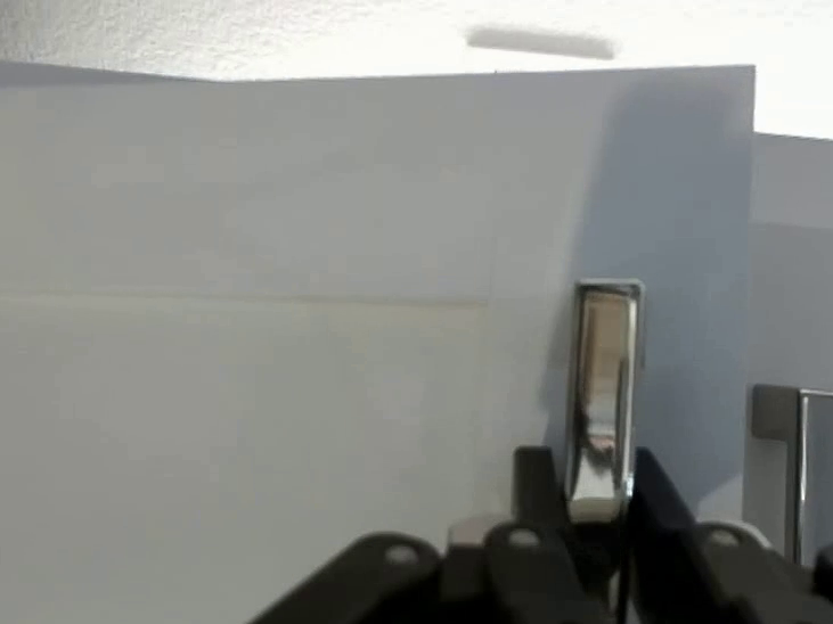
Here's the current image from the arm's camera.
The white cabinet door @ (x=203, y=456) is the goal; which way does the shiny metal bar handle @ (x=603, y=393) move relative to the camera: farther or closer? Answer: farther
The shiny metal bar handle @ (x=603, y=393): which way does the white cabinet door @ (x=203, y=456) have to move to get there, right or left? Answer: right
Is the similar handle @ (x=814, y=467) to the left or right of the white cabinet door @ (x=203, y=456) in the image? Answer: right
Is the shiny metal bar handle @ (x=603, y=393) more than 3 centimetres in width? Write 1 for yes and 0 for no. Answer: 0
